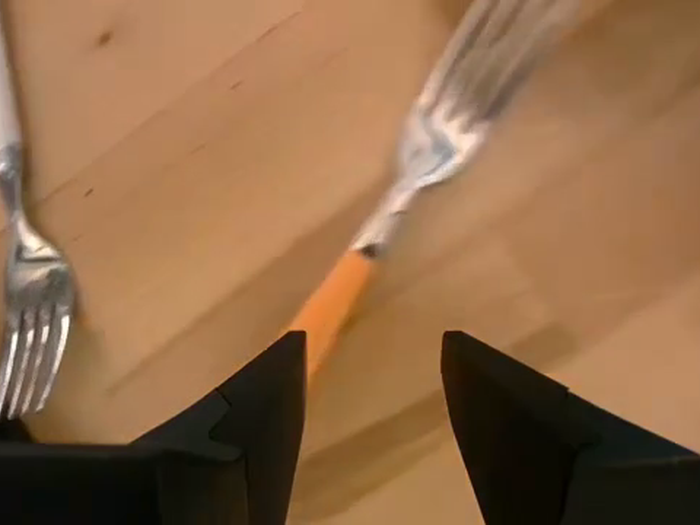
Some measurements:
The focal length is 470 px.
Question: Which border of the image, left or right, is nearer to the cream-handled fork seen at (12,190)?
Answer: Left

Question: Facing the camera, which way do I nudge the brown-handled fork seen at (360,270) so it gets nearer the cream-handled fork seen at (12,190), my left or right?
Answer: Right

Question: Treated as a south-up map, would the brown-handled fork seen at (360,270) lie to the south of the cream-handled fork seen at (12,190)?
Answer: No

